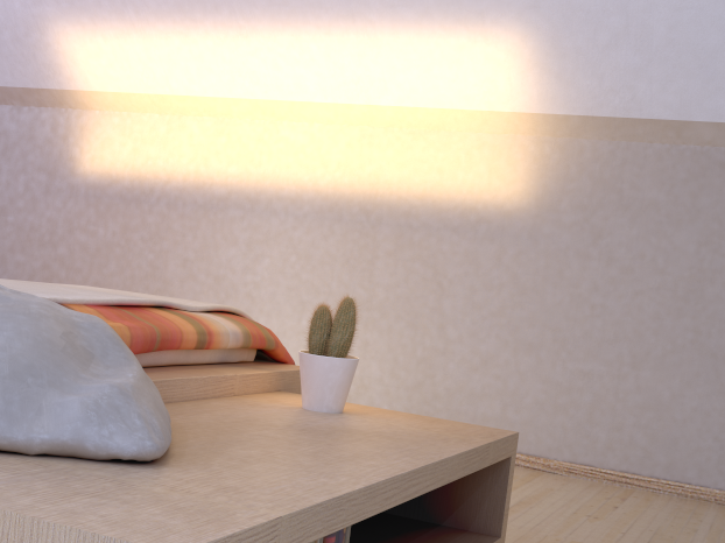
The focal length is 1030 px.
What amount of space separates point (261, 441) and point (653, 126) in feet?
7.70

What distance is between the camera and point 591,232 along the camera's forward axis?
12.5 feet

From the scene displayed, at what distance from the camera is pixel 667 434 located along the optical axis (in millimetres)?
3662

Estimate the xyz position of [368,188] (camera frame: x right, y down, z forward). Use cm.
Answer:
(3, -33, 416)

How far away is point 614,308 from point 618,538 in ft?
3.74

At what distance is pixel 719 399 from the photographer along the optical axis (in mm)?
3604

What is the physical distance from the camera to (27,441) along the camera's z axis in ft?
4.81

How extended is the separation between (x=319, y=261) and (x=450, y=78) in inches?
35.6

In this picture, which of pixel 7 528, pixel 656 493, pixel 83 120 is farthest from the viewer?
pixel 83 120

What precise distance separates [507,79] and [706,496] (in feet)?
5.38

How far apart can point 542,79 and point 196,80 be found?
4.83ft

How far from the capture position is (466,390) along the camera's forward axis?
156 inches

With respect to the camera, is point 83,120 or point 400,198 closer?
point 400,198

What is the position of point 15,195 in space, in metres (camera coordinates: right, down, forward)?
(-1.62, -0.36, 4.84)

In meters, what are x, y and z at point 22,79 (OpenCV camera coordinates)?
(-1.54, -0.87, 4.74)

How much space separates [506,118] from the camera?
3.91 m

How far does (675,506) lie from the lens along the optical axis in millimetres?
3421

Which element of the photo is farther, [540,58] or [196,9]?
[196,9]

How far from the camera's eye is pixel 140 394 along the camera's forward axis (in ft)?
5.33

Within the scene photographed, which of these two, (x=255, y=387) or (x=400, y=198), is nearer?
(x=255, y=387)

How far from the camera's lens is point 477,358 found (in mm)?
3946

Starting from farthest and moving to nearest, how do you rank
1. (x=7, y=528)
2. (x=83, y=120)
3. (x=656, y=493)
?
(x=83, y=120)
(x=656, y=493)
(x=7, y=528)

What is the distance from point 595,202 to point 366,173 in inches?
36.1
